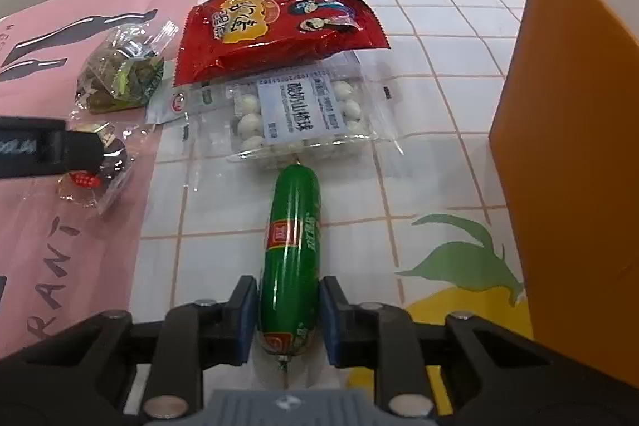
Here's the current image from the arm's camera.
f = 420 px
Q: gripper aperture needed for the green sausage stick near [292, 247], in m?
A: 0.019
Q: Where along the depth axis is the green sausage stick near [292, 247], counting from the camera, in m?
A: 0.142
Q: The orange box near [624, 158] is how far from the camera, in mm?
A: 87
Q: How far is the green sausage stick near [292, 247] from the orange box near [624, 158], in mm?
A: 110
